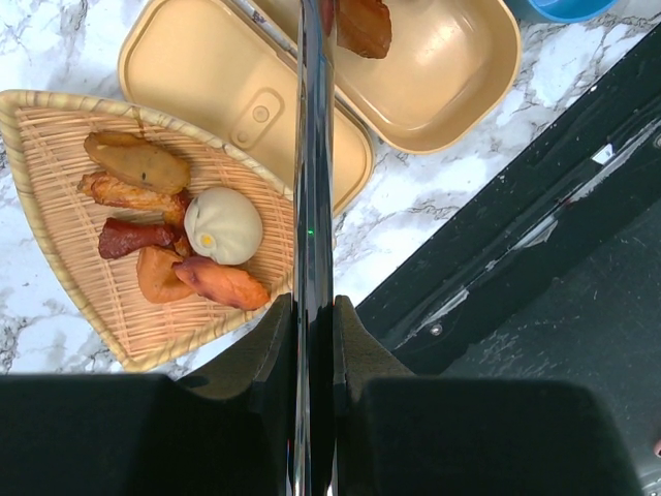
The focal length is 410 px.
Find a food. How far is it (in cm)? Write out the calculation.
Position in the image: (225, 284)
Edges: (215, 301), (227, 265)
Size in pixels = sqrt((227 - 215)^2 + (301 - 265)^2) = 38 px
Physical size: about 3.0 cm
Depth = focal length * physical size / size in pixels = 410 * 3.0 / 38 = 32.4 cm
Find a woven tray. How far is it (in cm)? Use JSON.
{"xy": [44, 126], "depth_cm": 25.9}
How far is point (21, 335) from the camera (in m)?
0.374
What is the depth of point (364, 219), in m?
0.338
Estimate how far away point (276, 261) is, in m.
0.315
